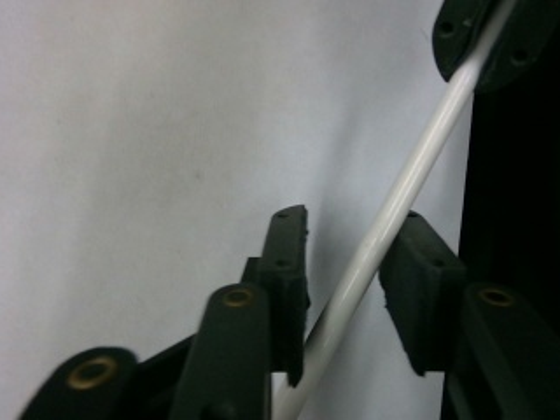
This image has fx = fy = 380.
- Which has more distance from the camera: the rod at (384, 233) or the surface at (347, 366)?
Options: the surface at (347, 366) | the rod at (384, 233)
- the surface at (347, 366)
- depth from camera for the surface at (370, 252)
Options: 0.219 m | 0.079 m | 0.111 m | 0.156 m
- 0.079 m
- Taking depth into account, what's the distance between the rod at (384, 233) and the surface at (319, 401)?
Options: 0.034 m | 0.065 m
- 0.065 m
- depth from camera for the surface at (342, 223)
Options: 0.123 m | 0.974 m | 0.489 m | 0.245 m
- 0.123 m
